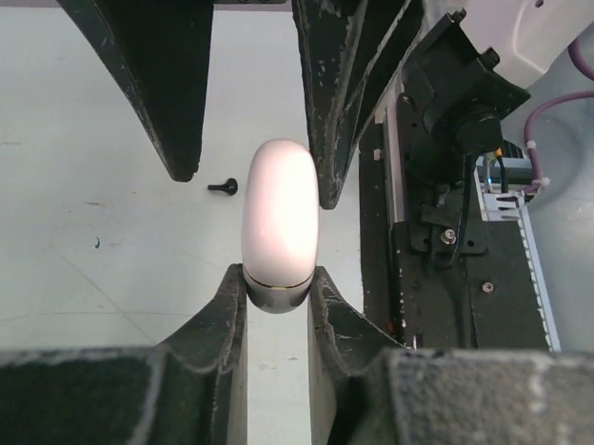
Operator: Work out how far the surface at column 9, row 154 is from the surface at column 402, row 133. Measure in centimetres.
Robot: 43.0 cm.
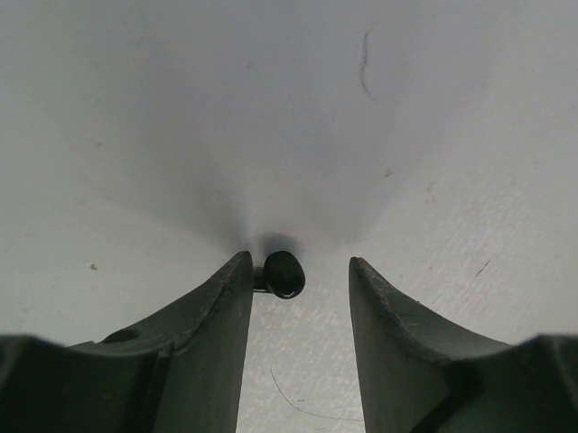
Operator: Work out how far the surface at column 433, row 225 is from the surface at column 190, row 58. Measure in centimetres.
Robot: 11.0 cm.
